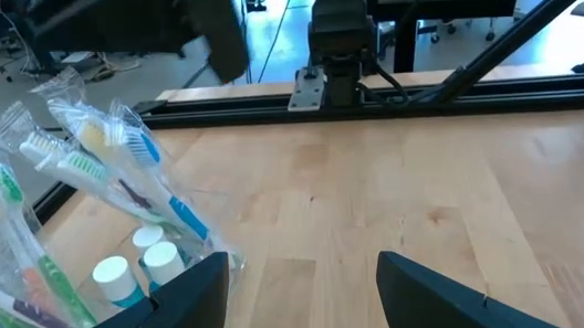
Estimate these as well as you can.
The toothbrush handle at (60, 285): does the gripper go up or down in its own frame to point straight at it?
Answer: In the tool frame, the vertical direction toward the toothbrush handle at (60, 285) is down.
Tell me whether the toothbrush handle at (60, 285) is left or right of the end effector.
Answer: In this image, the toothbrush handle at (60, 285) sits on the gripper's left.
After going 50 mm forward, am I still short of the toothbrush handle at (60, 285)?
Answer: Yes
